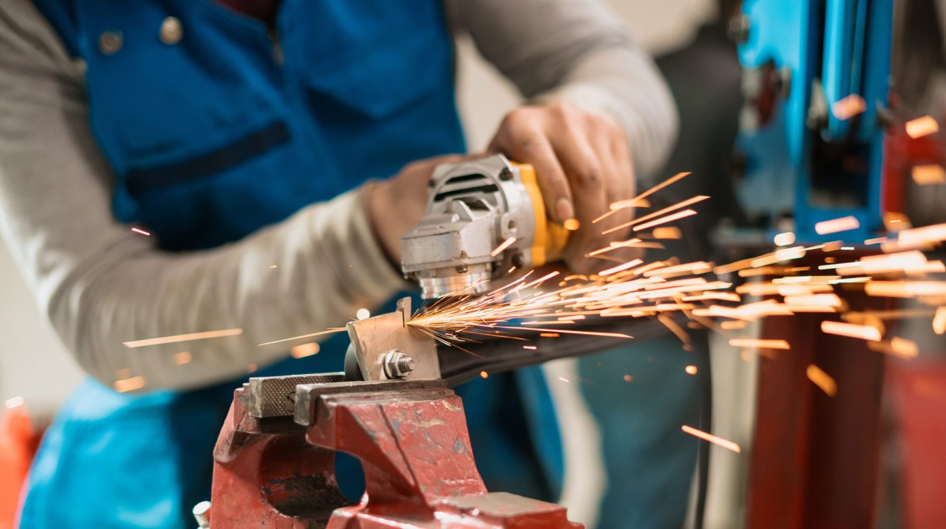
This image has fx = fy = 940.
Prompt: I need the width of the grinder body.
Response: ~9.2 centimetres.

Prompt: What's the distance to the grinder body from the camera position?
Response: ~65.5 centimetres.

